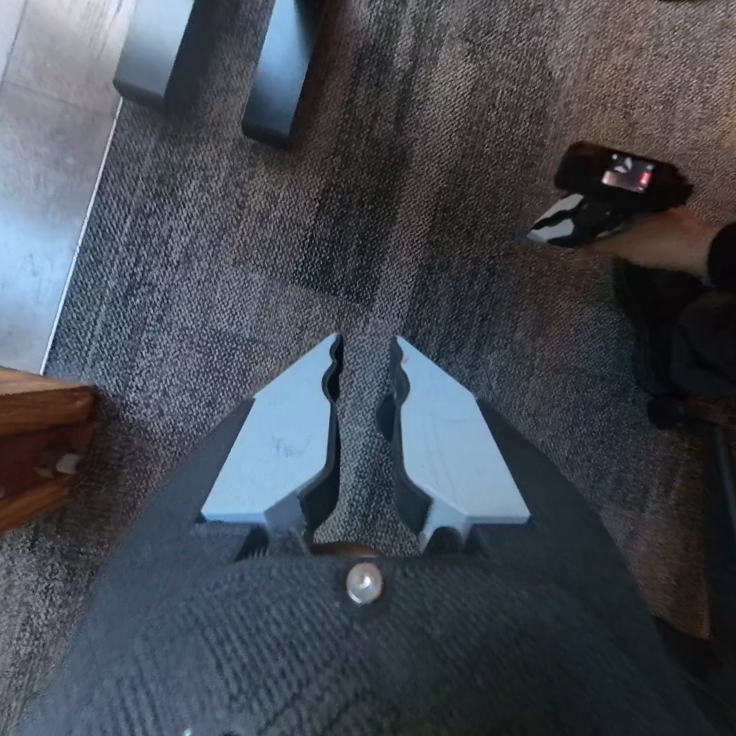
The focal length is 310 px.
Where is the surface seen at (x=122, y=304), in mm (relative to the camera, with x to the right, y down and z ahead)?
(-388, -101, 488)

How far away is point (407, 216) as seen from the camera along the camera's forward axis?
53.1 cm

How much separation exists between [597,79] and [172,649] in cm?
88.7

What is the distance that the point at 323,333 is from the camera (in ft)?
1.70

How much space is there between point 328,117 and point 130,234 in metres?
0.37

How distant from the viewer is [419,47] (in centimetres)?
53.2

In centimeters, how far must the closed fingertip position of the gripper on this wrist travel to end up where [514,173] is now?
57.8

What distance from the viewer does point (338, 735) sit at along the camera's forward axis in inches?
1.44

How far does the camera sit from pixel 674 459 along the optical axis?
0.58 meters

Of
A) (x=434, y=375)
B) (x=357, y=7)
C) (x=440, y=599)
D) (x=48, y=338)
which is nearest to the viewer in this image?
(x=440, y=599)

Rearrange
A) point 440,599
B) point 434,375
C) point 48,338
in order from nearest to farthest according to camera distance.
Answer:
point 440,599, point 434,375, point 48,338

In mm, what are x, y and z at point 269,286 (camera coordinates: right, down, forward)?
(-163, -135, 510)

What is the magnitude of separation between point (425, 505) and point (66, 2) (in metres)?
0.87

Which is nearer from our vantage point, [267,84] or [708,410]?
[267,84]

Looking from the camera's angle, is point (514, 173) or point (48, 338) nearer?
point (48, 338)

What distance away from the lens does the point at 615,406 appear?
1.860ft

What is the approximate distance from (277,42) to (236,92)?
0.316 feet

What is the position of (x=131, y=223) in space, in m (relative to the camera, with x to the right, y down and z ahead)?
(-0.374, -0.228, 0.488)

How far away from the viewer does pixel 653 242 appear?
1.221 ft

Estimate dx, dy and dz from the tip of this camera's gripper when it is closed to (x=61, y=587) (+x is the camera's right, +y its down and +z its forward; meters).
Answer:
(-0.475, 0.354, 0.326)

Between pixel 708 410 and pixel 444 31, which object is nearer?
pixel 444 31

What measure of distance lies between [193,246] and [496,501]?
1.890 ft

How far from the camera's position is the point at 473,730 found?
3.7 centimetres

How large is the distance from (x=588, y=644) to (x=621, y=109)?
851mm

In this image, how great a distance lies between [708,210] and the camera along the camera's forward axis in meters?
0.58

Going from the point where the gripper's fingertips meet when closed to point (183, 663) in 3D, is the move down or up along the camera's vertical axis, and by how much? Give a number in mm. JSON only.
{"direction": "down", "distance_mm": 55}

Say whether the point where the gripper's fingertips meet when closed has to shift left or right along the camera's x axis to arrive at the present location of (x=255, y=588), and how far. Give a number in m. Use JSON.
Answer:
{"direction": "left", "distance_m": 0.018}
